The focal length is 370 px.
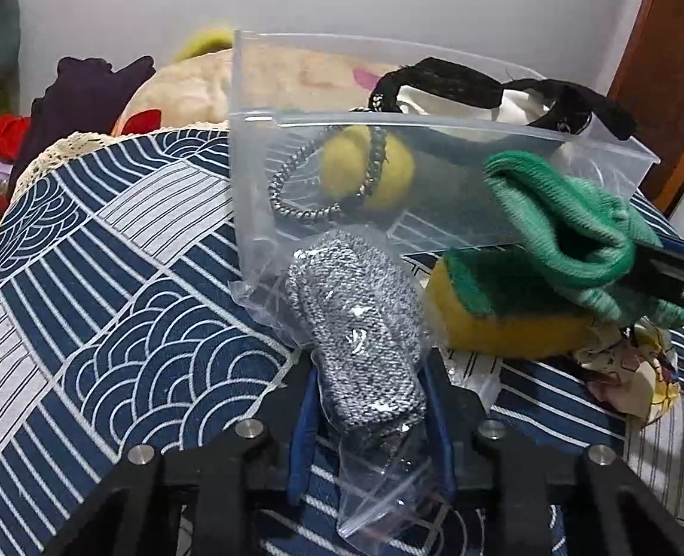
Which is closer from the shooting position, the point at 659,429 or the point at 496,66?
the point at 659,429

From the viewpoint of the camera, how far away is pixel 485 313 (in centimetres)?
11.8

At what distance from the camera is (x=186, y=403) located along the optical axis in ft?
0.386

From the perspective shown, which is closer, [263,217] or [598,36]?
[263,217]

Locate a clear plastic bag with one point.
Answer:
(357, 336)

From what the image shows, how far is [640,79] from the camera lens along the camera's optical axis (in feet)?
4.332

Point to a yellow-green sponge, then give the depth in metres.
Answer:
[498, 312], 0.118 metres

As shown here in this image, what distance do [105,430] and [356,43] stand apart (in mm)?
268

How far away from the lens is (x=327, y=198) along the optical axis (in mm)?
132

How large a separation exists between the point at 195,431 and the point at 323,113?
11.4 centimetres

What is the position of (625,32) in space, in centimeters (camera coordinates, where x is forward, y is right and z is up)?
(130.5, 163.9, 145.7)

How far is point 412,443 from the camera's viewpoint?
0.100 meters

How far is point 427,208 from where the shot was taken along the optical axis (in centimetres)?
15.1

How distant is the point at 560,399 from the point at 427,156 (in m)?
0.114

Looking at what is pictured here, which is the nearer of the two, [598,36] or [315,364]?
[315,364]

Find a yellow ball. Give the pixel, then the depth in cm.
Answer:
(366,168), 12.6 cm

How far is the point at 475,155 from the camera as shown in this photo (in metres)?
0.132

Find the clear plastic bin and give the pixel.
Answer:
(605, 150)

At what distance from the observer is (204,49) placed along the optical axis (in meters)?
1.157

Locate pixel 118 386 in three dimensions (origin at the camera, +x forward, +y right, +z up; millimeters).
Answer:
(117, -85, -41)

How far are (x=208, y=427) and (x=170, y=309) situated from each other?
2.09 inches

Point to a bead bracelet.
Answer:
(307, 192)
